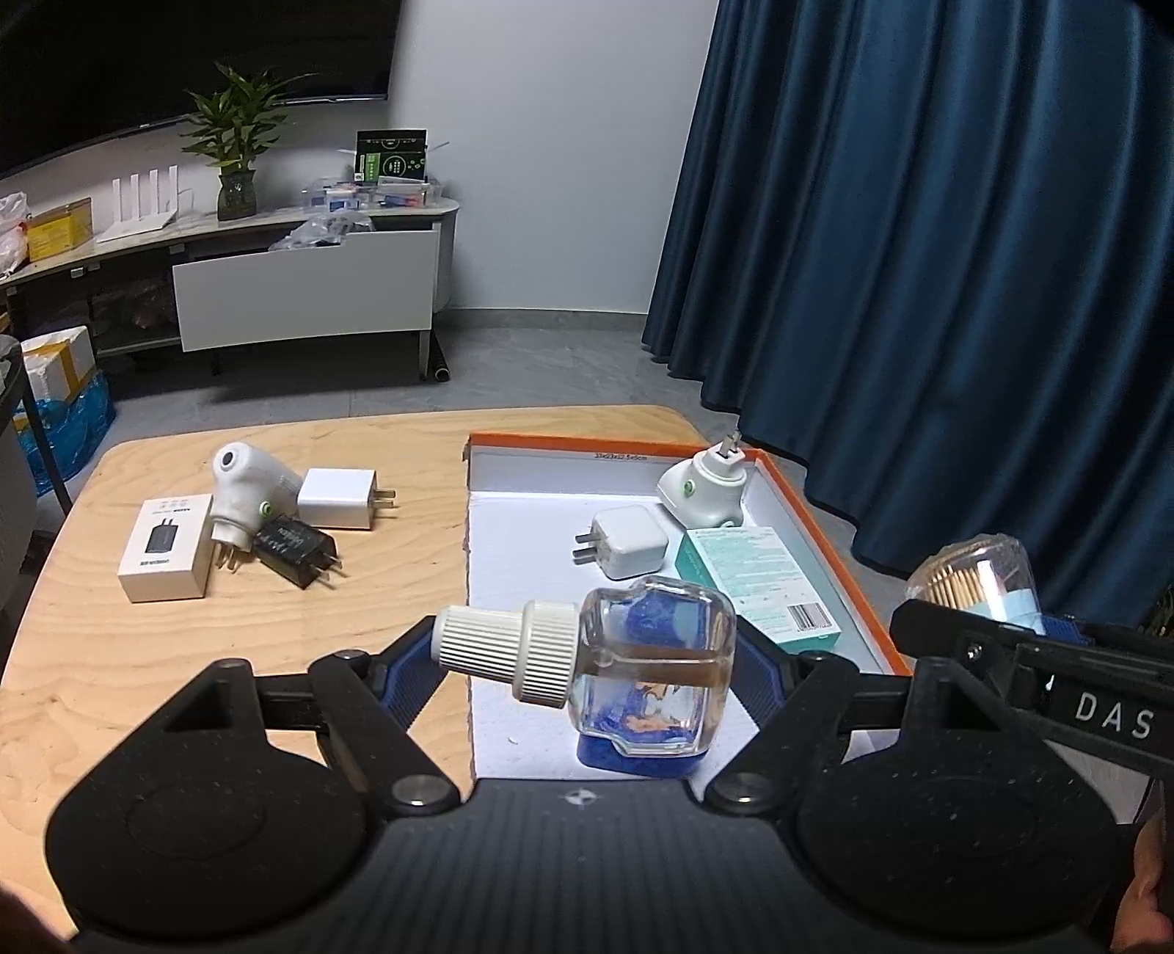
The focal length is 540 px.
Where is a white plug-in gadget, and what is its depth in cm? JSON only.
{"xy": [703, 488], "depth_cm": 35.9}
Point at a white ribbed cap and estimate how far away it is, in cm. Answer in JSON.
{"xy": [527, 647], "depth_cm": 11.3}
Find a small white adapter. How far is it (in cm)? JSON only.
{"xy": [340, 498], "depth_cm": 31.5}
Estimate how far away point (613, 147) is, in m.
1.446
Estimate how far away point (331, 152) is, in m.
1.166
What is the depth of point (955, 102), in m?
0.654
